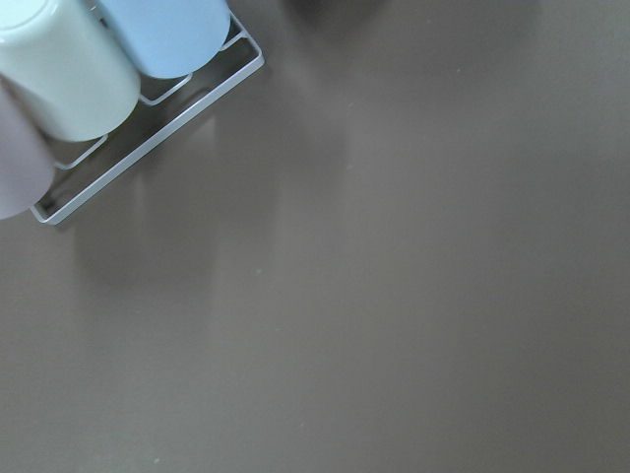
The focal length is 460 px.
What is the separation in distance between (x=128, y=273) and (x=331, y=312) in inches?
6.79

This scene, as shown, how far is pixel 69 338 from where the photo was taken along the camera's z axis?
0.38 metres

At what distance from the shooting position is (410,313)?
1.185ft

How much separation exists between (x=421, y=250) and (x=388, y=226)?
0.03m

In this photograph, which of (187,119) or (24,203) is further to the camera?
(187,119)

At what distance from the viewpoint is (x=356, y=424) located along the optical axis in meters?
0.35

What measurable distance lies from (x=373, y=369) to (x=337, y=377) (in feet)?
0.10

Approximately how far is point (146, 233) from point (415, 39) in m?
0.28

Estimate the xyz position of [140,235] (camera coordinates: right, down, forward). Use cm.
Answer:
(-14.8, -0.4, 38.6)

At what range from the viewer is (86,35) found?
26.5 cm

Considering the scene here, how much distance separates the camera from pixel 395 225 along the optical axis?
37.0 cm

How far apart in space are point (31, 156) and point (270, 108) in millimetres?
181

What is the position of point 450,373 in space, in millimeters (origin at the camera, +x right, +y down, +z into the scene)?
(104, 104, 354)

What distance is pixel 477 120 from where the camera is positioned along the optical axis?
0.37 meters

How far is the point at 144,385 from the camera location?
372 mm

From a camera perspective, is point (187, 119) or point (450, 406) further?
point (187, 119)

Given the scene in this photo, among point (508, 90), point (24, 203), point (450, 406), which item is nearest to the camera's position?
point (24, 203)

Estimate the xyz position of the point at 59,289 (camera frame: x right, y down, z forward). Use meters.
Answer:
(-0.216, 0.042, 0.386)

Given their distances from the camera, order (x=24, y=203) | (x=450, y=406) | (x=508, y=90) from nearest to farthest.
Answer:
(x=24, y=203) → (x=450, y=406) → (x=508, y=90)

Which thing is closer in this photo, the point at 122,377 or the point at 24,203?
the point at 24,203

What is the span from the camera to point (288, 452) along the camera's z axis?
357mm

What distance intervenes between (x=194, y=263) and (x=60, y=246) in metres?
0.12

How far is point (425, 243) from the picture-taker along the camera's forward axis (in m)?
0.37
